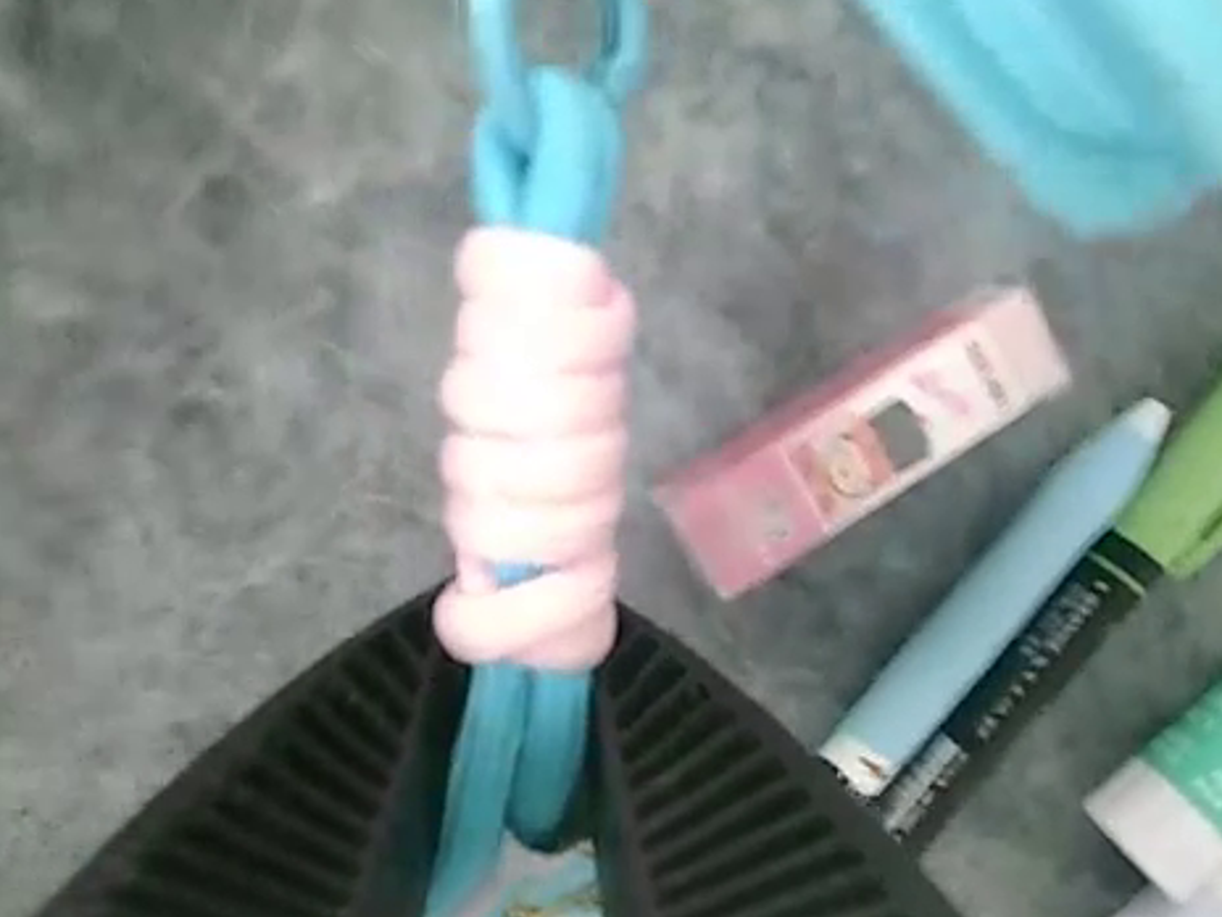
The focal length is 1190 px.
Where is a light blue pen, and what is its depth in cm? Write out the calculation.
Position in the image: (1096, 478)
Opposite edges: (975, 567), (1031, 615)
Apparent size = sqrt((1031 - 975)^2 + (615 - 567)^2) = 74 px
True size ≈ 1.1 cm
Distance from the camera = focal length * true size / apparent size = 1190 * 1.1 / 74 = 17.7 cm
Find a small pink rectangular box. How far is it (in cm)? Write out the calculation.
Position in the image: (833, 454)
Opposite edges: (685, 549), (1047, 321)
Apparent size = sqrt((1047 - 685)^2 + (549 - 321)^2) = 428 px
True size ≈ 6.1 cm
Distance from the camera = focal length * true size / apparent size = 1190 * 6.1 / 428 = 17.0 cm
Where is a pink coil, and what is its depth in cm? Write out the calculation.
Position in the image: (535, 380)
Opposite edges: (518, 661), (545, 235)
Apparent size = sqrt((545 - 518)^2 + (661 - 235)^2) = 427 px
True size ≈ 4.1 cm
Distance from the camera = focal length * true size / apparent size = 1190 * 4.1 / 427 = 11.4 cm
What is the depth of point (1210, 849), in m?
0.182
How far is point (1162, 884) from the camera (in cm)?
18.3
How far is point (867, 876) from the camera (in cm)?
8.9
